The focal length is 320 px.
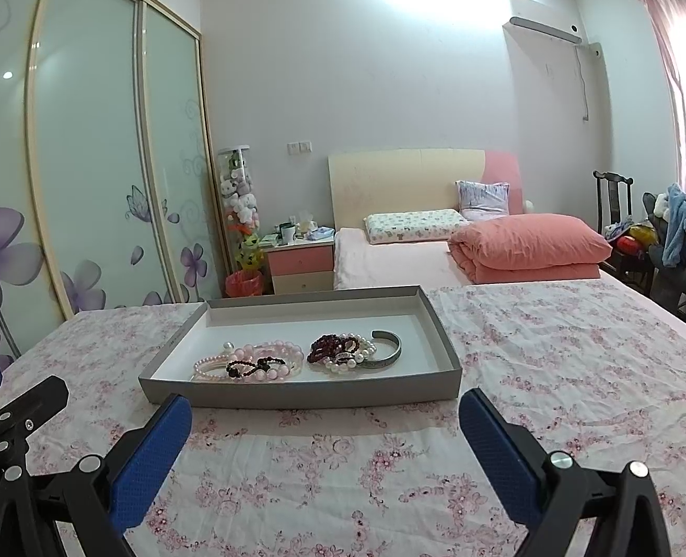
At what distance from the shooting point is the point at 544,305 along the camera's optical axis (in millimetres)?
428

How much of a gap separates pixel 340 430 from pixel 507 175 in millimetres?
2488

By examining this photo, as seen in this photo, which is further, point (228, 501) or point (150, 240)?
point (150, 240)

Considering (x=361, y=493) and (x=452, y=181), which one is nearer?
(x=361, y=493)

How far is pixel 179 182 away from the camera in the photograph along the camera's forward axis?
5.723 ft

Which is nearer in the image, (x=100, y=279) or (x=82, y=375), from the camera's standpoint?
(x=82, y=375)

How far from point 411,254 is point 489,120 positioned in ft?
4.669

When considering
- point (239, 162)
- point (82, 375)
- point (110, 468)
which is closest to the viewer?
point (110, 468)

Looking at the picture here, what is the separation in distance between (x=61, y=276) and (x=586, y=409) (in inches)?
54.15

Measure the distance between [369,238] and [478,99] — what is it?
4.770 feet

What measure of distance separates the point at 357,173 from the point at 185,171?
46.32 inches

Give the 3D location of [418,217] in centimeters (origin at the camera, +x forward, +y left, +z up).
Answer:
(207.8, -50.3, 40.8)

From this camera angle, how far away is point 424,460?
8.38 inches

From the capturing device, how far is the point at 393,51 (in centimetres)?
196.3

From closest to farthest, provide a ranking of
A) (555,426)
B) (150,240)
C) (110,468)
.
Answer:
(110,468), (555,426), (150,240)

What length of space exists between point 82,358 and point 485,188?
2.393 metres

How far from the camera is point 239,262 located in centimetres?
229.4

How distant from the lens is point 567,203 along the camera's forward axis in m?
2.296

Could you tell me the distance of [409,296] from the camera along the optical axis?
456 mm

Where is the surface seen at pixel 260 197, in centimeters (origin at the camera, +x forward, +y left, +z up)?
(232.0, 60.8, 61.5)

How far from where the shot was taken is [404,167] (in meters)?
2.194

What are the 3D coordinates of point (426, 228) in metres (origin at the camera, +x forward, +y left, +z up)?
(1.894, -0.502, 0.306)

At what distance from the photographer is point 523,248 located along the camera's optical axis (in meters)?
1.142
